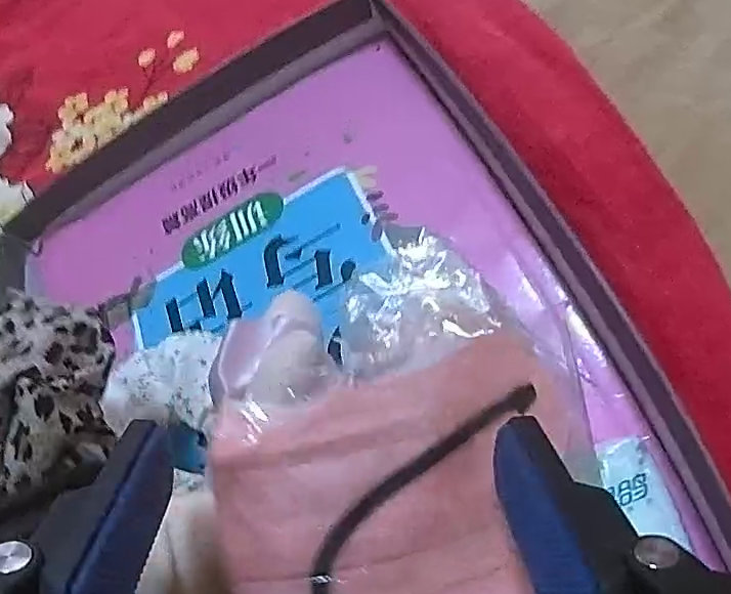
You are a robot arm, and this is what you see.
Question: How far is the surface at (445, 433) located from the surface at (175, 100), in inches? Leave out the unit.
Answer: 8.6

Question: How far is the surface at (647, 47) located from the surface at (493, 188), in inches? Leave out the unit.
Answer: 3.9

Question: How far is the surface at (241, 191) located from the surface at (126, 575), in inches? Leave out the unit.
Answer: 8.1

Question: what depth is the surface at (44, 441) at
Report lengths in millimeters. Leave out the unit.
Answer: 152

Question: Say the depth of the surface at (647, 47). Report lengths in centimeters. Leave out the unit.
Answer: 23.5

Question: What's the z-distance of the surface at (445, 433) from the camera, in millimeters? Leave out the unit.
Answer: 126

